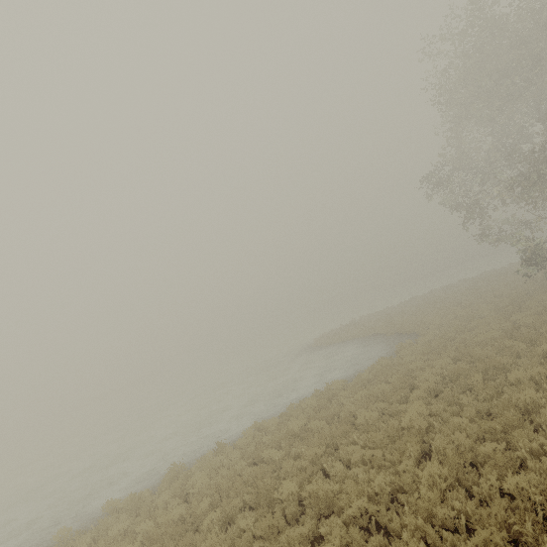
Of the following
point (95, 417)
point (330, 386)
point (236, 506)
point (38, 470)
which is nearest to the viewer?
point (236, 506)

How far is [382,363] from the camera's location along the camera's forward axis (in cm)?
1528

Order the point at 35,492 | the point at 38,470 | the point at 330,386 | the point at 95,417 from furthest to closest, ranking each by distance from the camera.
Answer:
the point at 95,417 → the point at 38,470 → the point at 35,492 → the point at 330,386

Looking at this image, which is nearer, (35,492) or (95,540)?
(95,540)

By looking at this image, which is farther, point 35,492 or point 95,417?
point 95,417

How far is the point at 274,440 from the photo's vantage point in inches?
467

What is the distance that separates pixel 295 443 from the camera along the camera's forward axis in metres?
10.4

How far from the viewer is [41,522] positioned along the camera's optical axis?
1291cm

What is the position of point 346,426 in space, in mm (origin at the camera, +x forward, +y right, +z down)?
(9824, 2341, 4934)

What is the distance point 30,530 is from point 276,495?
39.1 ft

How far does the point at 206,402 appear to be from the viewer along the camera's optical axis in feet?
81.6

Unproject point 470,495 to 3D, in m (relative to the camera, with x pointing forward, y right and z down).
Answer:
(5.97, 3.93, 4.46)

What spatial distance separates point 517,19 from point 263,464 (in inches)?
1023

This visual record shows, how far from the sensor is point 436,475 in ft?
20.0

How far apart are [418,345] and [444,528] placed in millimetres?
12143

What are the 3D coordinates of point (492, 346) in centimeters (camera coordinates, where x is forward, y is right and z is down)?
(1307, 933, 315)

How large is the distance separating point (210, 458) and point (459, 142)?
85.5 feet

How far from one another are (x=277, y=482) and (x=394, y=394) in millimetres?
5124

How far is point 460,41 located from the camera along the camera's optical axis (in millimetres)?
19852

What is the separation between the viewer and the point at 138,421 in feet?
89.4

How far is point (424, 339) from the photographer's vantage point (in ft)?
55.5

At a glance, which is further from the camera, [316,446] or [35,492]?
[35,492]
